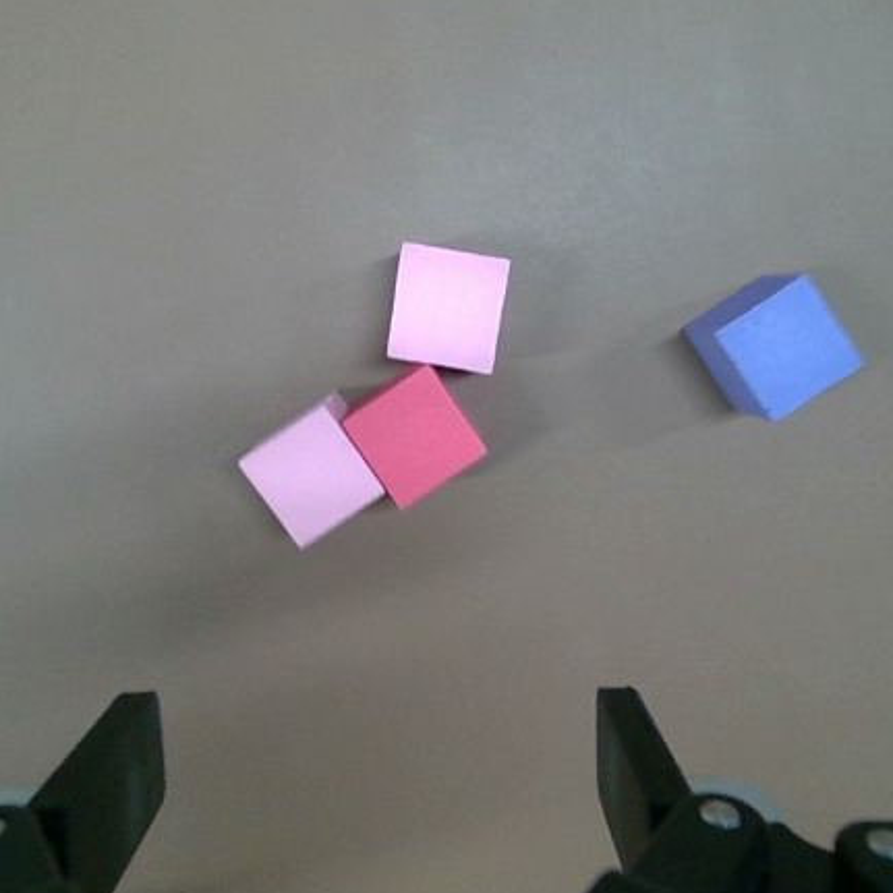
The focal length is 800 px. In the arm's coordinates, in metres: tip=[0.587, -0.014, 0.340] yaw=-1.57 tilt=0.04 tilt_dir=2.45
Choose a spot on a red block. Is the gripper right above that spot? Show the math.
Red block: pixel (413, 431)
Going straight down, the gripper lands at: (421, 446)
Offset right in the image ~ -0.004 m
Offset up in the image ~ 0.008 m
Image right, in the arm's axes = (cos(yaw), sin(yaw)) = (cos(-1.57), sin(-1.57)) = (0.001, -1.000)
Image up, in the arm's axes = (-sin(yaw), cos(yaw)) = (1.000, 0.001)
Move = offset right * image right + offset up * image up = -0.004 * (0.001, -1.000) + 0.008 * (1.000, 0.001) = (0.008, 0.004) m
Goal = tip + move = (0.587, -0.014) + (0.008, 0.004) = (0.595, -0.010) m
Distance to move = sqrt(0.008**2 + 0.004**2) = 0.009 m
Lined up (within 0.02 m)? 0.009 < 0.02, so yes
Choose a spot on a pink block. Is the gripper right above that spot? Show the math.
Pink block: pixel (450, 291)
Going straight down, the gripper lands at: (421, 446)
Offset right in the image ~ 0.017 m
Offset up in the image ~ 0.084 m
Image right, in the arm's axes = (cos(yaw), sin(yaw)) = (cos(-1.57), sin(-1.57)) = (0.001, -1.000)
Image up, in the arm's axes = (-sin(yaw), cos(yaw)) = (1.000, 0.001)
Move = offset right * image right + offset up * image up = 0.017 * (0.001, -1.000) + 0.084 * (1.000, 0.001) = (0.084, -0.017) m
Goal = tip + move = (0.587, -0.014) + (0.084, -0.017) = (0.671, -0.031) m
Distance to move = sqrt(0.084**2 + (-0.017)**2) = 0.086 m
Lined up (within 0.02 m)? 0.086 >= 0.02, so no
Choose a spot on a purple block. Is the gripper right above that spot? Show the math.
Purple block: pixel (771, 342)
Going straight down, the gripper lands at: (421, 446)
Offset right in the image ~ 0.191 m
Offset up in the image ~ 0.054 m
Image right, in the arm's axes = (cos(yaw), sin(yaw)) = (cos(-1.57), sin(-1.57)) = (0.001, -1.000)
Image up, in the arm's axes = (-sin(yaw), cos(yaw)) = (1.000, 0.001)
Move = offset right * image right + offset up * image up = 0.191 * (0.001, -1.000) + 0.054 * (1.000, 0.001) = (0.054, -0.191) m
Goal = tip + move = (0.587, -0.014) + (0.054, -0.191) = (0.641, -0.205) m
Distance to move = sqrt(0.054**2 + (-0.191)**2) = 0.198 m
Lined up (within 0.02 m)? 0.198 >= 0.02, so no
